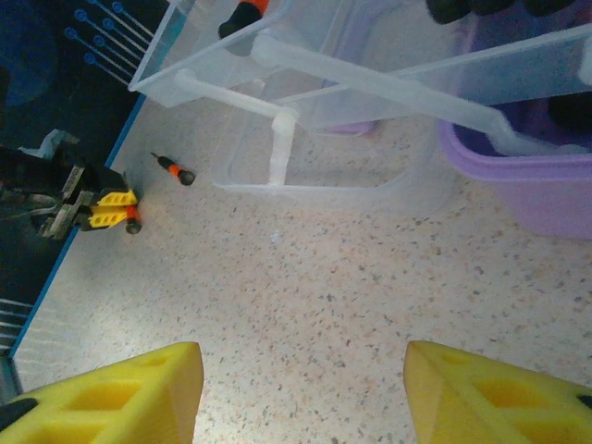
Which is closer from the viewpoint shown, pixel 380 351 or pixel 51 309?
pixel 380 351

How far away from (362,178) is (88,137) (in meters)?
0.595

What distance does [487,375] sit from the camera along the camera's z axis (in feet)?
0.231

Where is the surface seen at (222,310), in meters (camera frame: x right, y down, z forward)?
(-0.057, 0.064, 0.274)

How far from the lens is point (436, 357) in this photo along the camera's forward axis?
0.078 metres

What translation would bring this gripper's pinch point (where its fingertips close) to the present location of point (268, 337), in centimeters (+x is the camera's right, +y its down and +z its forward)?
(-2.0, 3.8, 14.2)

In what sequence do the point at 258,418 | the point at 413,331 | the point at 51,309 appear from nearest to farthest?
the point at 413,331, the point at 258,418, the point at 51,309

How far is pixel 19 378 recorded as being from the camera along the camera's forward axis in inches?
19.61

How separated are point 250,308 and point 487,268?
15.5cm

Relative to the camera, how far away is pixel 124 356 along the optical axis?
34.1cm

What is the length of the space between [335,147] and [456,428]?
0.220 metres

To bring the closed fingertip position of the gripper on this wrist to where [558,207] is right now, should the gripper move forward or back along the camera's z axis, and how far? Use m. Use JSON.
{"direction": "forward", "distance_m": 0.027}

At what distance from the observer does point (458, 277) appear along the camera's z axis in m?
0.173

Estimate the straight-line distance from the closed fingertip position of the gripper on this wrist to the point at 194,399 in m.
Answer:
0.028

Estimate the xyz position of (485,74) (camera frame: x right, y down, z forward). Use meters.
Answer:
(0.052, -0.042, 0.099)

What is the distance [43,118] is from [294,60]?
0.649 m

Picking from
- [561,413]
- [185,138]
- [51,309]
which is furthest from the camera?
[51,309]

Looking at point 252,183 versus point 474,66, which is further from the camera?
point 252,183

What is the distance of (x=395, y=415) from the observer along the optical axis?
167mm

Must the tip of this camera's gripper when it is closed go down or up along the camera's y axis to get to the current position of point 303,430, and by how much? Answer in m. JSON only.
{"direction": "down", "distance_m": 0.076}

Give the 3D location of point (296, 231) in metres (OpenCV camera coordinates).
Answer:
(-0.001, 0.004, 0.256)

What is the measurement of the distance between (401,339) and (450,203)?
0.075 metres

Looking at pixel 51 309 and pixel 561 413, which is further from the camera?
pixel 51 309

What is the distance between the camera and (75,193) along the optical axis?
377mm

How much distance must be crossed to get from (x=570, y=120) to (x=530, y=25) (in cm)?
5.7

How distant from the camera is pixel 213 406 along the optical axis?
243 millimetres

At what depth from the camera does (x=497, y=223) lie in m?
0.171
